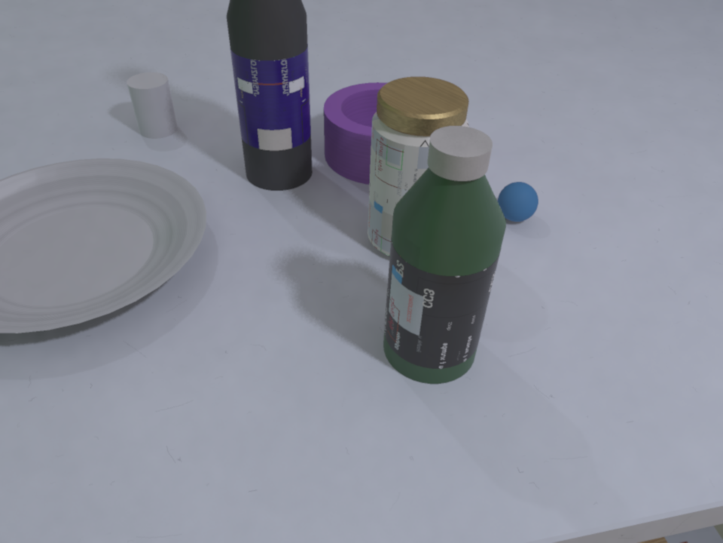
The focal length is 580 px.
| extra camera distance the plate at (x=90, y=239) compared to the spot at pixel (x=212, y=526) | 6 inches. |
| extra camera distance the spot at pixel (x=7, y=216) compared to the bottle at (x=443, y=260) | 6 inches. |
| extra camera distance the spot at pixel (x=682, y=165) compared to the spot at pixel (x=524, y=393) | 8 inches. |
| extra camera distance the ball at (x=518, y=201) compared to the spot at pixel (x=248, y=381) | 4 inches. |
